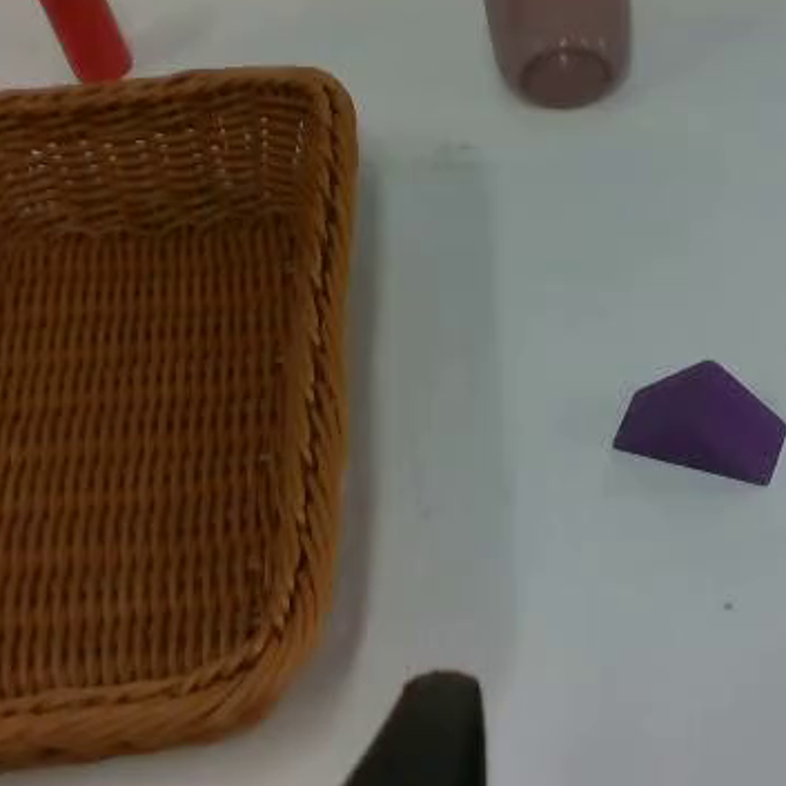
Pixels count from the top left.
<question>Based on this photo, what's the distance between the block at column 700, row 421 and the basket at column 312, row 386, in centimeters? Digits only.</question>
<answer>13.1</answer>
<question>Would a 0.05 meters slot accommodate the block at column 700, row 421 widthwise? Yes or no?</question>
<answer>Yes.</answer>
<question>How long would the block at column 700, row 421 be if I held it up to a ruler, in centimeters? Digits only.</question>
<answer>5.6</answer>
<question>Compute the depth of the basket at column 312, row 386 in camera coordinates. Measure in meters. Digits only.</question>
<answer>0.448</answer>
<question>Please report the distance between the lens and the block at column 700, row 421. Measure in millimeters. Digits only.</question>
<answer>461</answer>
